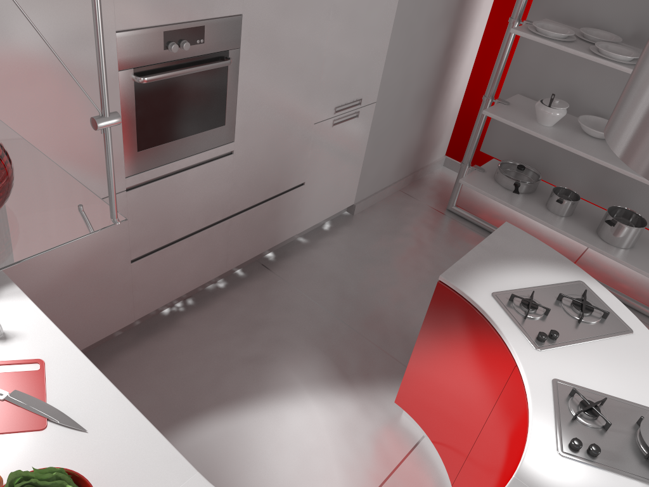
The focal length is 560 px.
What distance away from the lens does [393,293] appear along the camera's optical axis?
135 inches

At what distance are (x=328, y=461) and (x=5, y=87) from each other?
1.90 metres

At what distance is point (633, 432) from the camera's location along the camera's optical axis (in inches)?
66.9

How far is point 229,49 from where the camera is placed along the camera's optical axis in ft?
7.89

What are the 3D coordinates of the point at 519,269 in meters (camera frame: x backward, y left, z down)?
(-2.30, -0.80, 0.11)

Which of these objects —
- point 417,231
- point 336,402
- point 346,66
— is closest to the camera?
point 336,402

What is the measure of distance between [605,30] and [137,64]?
286 cm

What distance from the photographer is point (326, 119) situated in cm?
323

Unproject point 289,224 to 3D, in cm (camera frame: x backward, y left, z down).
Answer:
(-347, 22, -12)

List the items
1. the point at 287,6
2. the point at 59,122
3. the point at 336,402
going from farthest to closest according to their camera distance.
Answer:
the point at 336,402
the point at 287,6
the point at 59,122

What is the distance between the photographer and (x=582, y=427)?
5.53 feet

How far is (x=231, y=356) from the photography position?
9.32 feet

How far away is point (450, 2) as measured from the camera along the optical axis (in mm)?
3655

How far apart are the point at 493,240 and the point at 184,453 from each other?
5.26ft

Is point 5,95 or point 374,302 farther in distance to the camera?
point 374,302

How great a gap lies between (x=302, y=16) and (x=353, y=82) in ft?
2.21

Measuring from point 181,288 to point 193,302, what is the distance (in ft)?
0.56

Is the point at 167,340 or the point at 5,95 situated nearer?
the point at 5,95

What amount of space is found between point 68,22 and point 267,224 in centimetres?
166

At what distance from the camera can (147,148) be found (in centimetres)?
233

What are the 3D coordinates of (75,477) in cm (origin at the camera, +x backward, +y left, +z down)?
(-123, 54, 51)

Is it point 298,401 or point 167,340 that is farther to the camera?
point 167,340

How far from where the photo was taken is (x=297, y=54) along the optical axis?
2.76 metres
